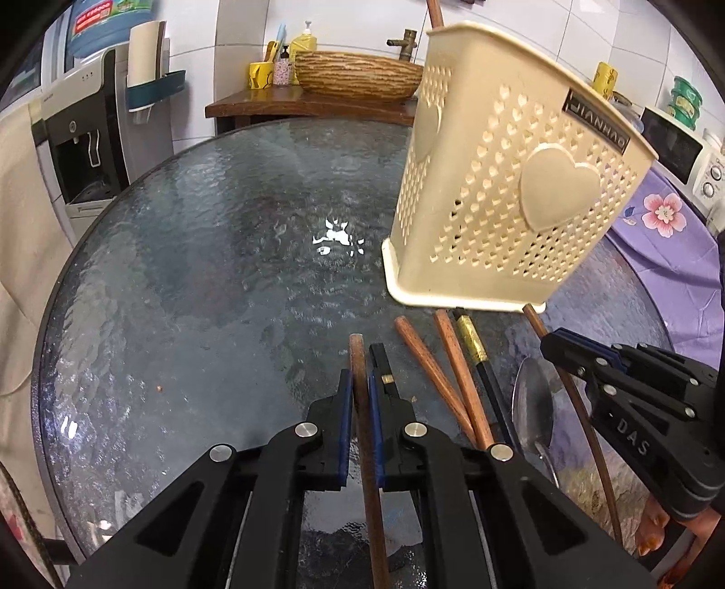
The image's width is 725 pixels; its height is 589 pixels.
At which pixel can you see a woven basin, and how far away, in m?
(358, 75), 0.514 m

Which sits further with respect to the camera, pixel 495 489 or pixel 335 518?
pixel 335 518

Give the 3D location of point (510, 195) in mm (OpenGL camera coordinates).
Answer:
(70, 51, -110)

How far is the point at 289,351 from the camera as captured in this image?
0.141m

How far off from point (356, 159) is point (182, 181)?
0.212 metres

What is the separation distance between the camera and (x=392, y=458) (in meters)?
0.067

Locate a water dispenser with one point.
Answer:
[86, 149]

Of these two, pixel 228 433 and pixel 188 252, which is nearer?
pixel 228 433

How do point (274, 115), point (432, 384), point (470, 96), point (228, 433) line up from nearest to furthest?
point (470, 96) → point (228, 433) → point (432, 384) → point (274, 115)

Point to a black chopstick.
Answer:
(380, 363)

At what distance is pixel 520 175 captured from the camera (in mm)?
100

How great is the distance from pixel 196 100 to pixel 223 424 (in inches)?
34.51

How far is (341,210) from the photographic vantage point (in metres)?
0.231

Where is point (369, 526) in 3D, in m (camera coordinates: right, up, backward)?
(0.003, -0.095, -0.091)

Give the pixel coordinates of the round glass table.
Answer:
(181, 272)

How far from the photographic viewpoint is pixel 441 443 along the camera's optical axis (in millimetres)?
68

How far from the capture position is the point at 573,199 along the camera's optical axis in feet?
0.347

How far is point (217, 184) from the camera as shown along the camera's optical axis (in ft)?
0.784

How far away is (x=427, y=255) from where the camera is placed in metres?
0.144

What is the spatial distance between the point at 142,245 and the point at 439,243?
223mm

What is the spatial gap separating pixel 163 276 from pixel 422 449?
188 mm
